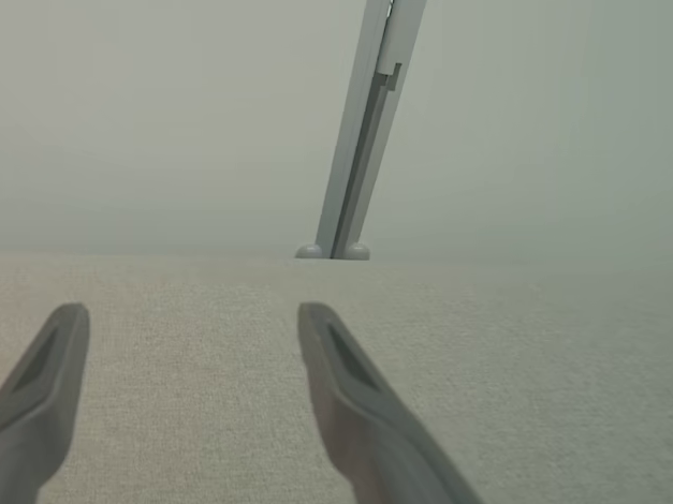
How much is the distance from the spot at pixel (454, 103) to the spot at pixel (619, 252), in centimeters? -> 41.6
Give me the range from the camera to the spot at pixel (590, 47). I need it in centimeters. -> 78.6
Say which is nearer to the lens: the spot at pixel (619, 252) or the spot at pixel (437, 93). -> spot at pixel (437, 93)
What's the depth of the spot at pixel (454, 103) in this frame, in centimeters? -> 77.3
